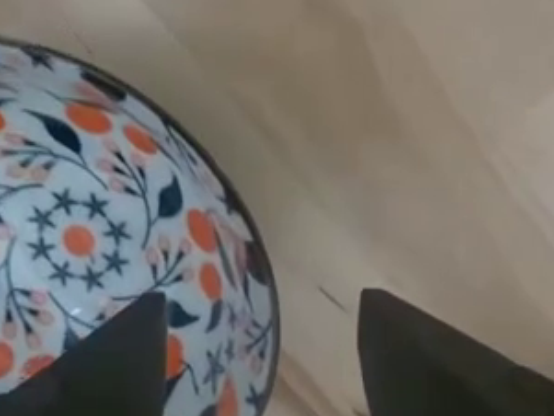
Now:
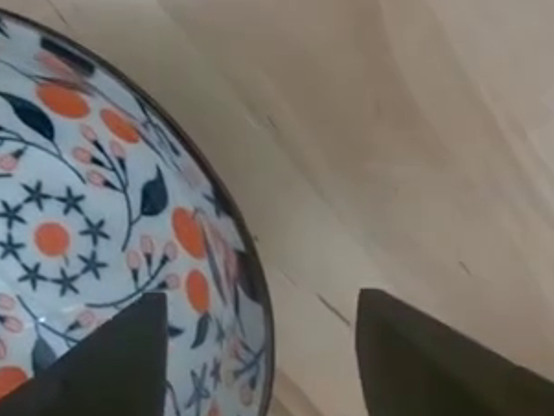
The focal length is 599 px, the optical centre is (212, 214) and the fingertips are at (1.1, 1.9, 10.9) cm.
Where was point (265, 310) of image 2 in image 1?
[271, 290]
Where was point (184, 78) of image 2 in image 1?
[193, 95]
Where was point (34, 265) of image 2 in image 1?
[63, 264]
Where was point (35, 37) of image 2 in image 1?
[76, 70]
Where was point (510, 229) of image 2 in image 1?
[485, 221]
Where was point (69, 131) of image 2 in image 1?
[94, 145]
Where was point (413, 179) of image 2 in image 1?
[397, 180]
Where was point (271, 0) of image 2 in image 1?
[266, 26]
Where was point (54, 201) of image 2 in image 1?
[80, 207]
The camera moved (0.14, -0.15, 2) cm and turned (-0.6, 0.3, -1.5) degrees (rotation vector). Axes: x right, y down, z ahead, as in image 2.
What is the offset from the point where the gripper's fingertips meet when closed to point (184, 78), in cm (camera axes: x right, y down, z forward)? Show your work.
In image 1: (193, 95)
Lens distortion: small, but there's too little parallax to triangulate reliably
Depth ≈ 14.6 cm
Right of the camera = (x - centre x) × depth / focal length = (184 - 212) × 14.6 / 599 = -0.7 cm
Down from the camera = (y - centre y) × depth / focal length = (78 - 214) × 14.6 / 599 = -3.3 cm
Offset = (right, down, depth) - fingertips = (-0.7, -3.3, 14.6) - (1.1, 1.9, 10.9) = (-1.8, -5.2, 3.7) cm
Between the fingers? no
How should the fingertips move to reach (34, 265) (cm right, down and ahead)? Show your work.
In image 1: (63, 264)
Lens distortion: small
Corrected for the turn = (63, 264) rotated by (0.6, -0.3, 1.5) degrees = (59, 254)
Shift in x = 59 - 34 = 25 px
Pixels from centre = 59 - 212 = -153 px
Depth = (focal length × move right - pixels from centre × move ahead) / shift = (599 × 0.14 - (-153) × 2) / 25 = (83.86 - (-306)) / 25 = 389.86 / 25 = 15.6 cm
Right of the camera = (x - centre x) × depth / focal length = (34 - 212) × 15.6 / 599 = -4.6 cm
Down from the camera = (y - centre y) × depth / focal length = (265 - 214) × 15.6 / 599 = 1.3 cm
Offset = (right, down, depth) - fingertips = (-4.6, 1.3, 15.6) - (1.1, 1.9, 10.9) = (-5.7, -0.6, 4.7) cm
Between the fingers? no
